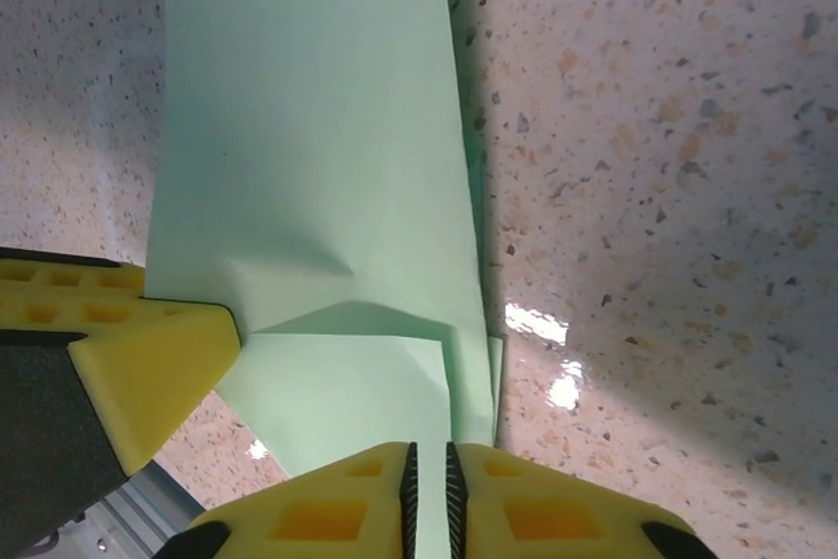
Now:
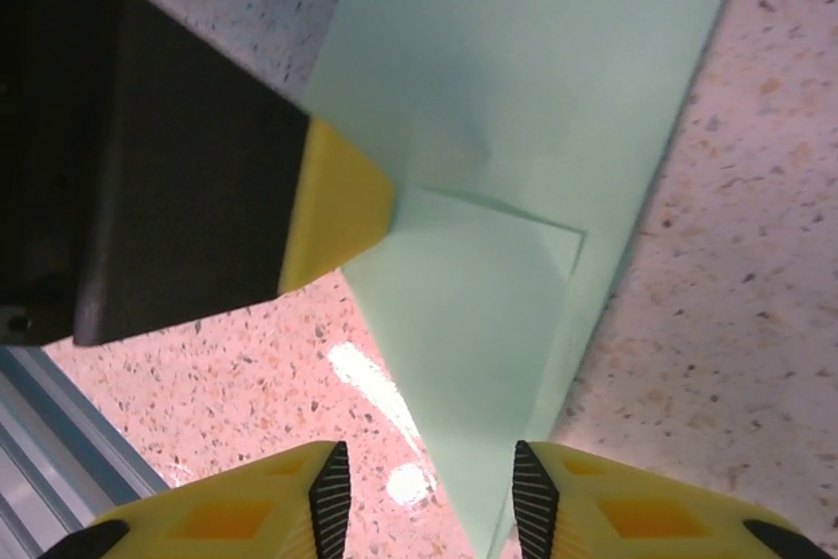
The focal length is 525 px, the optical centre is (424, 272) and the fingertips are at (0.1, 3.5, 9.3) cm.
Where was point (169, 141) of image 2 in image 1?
out of view
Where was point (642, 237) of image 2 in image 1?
[493, 269]
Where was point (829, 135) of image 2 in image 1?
[646, 109]
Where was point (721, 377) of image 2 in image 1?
[607, 413]
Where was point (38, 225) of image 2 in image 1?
out of view
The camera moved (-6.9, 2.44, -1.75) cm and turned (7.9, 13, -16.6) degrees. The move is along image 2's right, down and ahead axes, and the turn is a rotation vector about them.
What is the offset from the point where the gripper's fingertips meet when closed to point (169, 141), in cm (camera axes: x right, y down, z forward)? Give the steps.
In image 1: out of view, so can't triangulate
Estimated depth ≈ 8.6 cm
Right of the camera = (x - centre x) × depth / focal length = (169 - 424) × 8.6 / 525 = -4.2 cm
Down from the camera = (y - centre y) × depth / focal length = (141 - 272) × 8.6 / 525 = -2.1 cm
Offset = (right, down, depth) - fingertips = (-4.2, -2.1, 8.6) - (0.1, 3.5, 9.3) = (-4.3, -5.6, -0.7) cm
Between the fingers? no
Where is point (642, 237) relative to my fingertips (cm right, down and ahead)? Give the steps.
In image 1: (493, 269)
Lens distortion: small
Corrected for the turn = (493, 269) rotated by (-7.9, -13, 16.6) degrees = (362, 344)
Disparity in x = 362 - 642 = -280 px
Pixels from centre = 362 - 424 = -62 px
Depth = (focal length × move right - pixels from centre × move ahead) / disparity = (525 × (-6.9) - (-62) × (-1.75)) / (-280) = (-3622.5 - 108.5) / (-280) = -3731 / (-280) = 13.3 cm
Right of the camera = (x - centre x) × depth / focal length = (642 - 424) × 13.3 / 525 = 5.5 cm
Down from the camera = (y - centre y) × depth / focal length = (237 - 272) × 13.3 / 525 = -0.9 cm
Offset = (right, down, depth) - fingertips = (5.5, -0.9, 13.3) - (0.1, 3.5, 9.3) = (5.4, -4.4, 4.0) cm
Between the fingers? no
